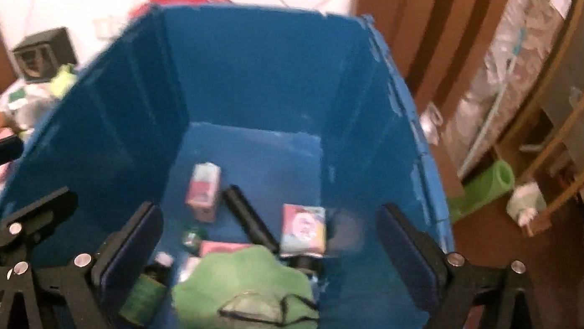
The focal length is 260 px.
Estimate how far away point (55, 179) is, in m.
0.206
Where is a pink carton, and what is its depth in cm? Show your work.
Position in the image: (206, 180)
Edges: (188, 189), (218, 194)
Apparent size = sqrt((218 - 188)**2 + (194 - 189)**2) = 30 px
True size ~ 5.2 cm
Depth = focal length * true size / apparent size = 260 * 5.2 / 30 = 45.1 cm
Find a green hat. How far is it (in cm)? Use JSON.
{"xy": [247, 306], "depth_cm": 29.8}
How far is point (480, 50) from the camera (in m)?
0.603
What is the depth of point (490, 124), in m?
0.758
